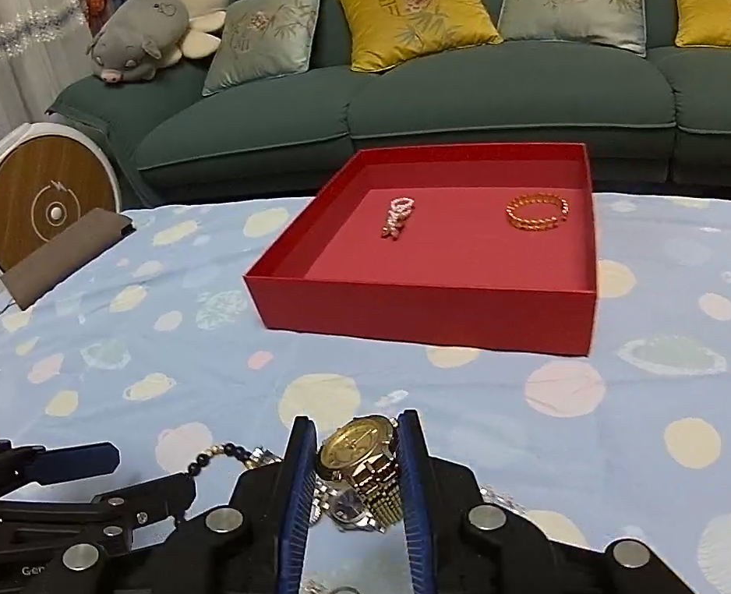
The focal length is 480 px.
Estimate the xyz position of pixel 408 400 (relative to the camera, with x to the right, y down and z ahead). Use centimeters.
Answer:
(2.6, 6.1, 28.0)

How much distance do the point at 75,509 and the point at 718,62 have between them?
1246 millimetres

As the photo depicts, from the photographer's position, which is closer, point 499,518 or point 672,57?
point 499,518

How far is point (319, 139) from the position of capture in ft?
3.441

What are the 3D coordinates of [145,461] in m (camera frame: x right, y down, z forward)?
(-0.144, 0.108, 0.278)

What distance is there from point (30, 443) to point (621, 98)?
1038 millimetres

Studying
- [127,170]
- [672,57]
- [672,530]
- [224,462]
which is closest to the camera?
[672,530]

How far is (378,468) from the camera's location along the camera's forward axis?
0.367 ft

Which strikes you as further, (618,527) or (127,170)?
(127,170)

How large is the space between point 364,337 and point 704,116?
84.5 cm

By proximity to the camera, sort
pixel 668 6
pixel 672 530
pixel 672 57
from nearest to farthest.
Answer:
pixel 672 530, pixel 672 57, pixel 668 6

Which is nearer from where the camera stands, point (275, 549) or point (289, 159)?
point (275, 549)

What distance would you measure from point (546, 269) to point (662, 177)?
76.2 cm

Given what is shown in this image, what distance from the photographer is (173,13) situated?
4.351 ft

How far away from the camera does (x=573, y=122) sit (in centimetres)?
82.4

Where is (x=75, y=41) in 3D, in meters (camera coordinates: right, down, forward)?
(-1.073, -0.959, 1.362)

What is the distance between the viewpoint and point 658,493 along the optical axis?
189mm

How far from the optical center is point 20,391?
0.368 metres

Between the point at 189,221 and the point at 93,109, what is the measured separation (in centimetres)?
101.2

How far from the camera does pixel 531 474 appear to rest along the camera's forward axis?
0.220 m

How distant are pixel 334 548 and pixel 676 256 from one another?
326 millimetres

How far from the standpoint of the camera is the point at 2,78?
116.2 centimetres

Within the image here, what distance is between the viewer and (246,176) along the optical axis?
119.0 cm
